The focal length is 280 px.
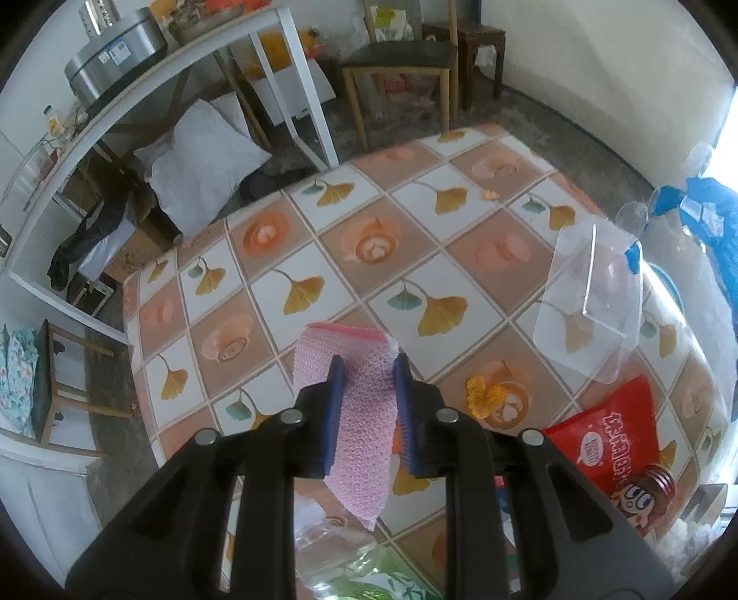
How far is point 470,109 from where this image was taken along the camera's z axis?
116.1 cm

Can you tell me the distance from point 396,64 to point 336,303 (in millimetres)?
891

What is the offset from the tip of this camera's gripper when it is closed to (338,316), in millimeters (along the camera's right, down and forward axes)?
(-31, -14, 138)

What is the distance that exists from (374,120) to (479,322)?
1.309m

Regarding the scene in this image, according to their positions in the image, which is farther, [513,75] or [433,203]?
[513,75]

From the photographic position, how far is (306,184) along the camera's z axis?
36.2 cm

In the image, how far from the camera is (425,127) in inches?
44.21

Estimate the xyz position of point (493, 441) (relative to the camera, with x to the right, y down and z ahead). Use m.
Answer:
(0.036, 0.043, 0.070)

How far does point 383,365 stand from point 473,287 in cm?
17.1

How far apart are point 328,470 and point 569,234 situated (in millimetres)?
330

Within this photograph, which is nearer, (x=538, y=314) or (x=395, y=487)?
(x=395, y=487)

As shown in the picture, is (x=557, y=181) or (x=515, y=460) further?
(x=557, y=181)

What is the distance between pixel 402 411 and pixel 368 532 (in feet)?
0.600

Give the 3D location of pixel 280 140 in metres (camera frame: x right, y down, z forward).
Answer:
(-0.463, -0.785, 1.246)

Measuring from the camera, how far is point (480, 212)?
0.294 m

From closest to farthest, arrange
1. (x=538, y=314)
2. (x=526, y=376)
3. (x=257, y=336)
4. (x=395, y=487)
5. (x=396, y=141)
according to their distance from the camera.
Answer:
(x=395, y=487) → (x=526, y=376) → (x=538, y=314) → (x=257, y=336) → (x=396, y=141)

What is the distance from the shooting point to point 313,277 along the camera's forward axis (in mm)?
292

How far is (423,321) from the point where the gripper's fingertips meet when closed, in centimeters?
13.1

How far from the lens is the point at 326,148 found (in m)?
0.784

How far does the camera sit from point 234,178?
108.8cm

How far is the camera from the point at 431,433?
0.073 metres

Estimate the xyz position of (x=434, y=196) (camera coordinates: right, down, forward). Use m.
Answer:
(0.074, -0.115, 0.313)

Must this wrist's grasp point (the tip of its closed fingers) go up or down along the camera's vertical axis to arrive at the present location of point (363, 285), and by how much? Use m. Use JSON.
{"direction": "up", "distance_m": 0.044}

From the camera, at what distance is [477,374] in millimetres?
222

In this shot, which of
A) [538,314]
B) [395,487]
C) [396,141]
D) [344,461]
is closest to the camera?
[344,461]

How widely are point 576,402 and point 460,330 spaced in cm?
13.2

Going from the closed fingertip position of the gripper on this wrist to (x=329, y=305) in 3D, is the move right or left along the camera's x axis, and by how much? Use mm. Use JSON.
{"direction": "left", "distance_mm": 40}
